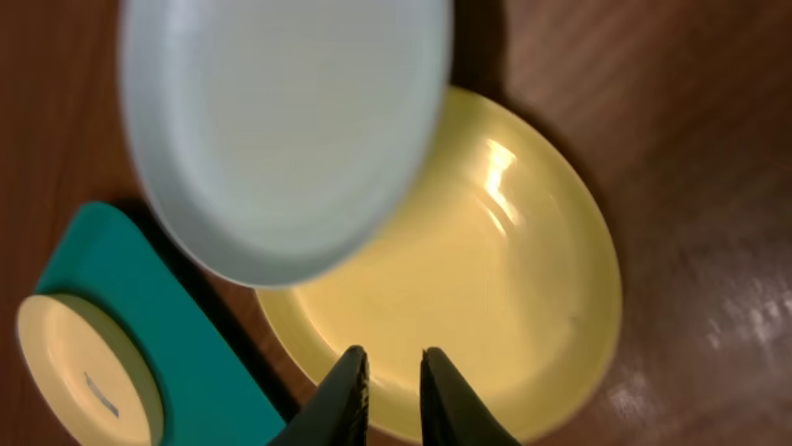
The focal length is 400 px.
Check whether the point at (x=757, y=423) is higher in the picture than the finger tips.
no
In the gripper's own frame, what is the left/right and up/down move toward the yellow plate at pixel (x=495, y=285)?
right by 47 millimetres / down by 33 millimetres
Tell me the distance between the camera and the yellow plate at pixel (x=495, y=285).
186 millimetres
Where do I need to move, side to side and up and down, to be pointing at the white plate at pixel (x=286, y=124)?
left by 55 millimetres / up by 31 millimetres
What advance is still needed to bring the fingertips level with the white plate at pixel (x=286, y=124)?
133 millimetres
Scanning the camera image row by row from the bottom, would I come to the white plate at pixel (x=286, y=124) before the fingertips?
no
